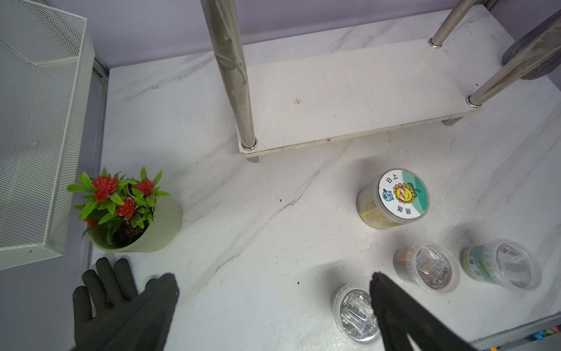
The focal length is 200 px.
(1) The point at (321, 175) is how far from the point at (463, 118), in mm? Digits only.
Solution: 371
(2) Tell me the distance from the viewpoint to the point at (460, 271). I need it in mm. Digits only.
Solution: 348
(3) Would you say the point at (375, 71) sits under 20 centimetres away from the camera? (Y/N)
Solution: N.
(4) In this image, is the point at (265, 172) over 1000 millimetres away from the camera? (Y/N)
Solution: N.
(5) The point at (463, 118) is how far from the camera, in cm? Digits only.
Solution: 46.2
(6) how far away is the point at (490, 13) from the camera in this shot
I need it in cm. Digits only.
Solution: 59.5
